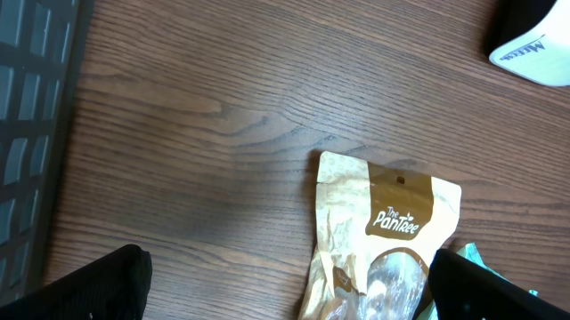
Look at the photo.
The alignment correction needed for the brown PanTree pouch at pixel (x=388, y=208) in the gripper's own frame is 0.084 metres to the right and 0.067 metres down.
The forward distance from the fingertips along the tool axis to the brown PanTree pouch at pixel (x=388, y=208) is 0.124 metres.
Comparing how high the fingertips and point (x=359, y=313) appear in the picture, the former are higher.
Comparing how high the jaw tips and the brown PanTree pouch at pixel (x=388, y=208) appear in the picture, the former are lower.
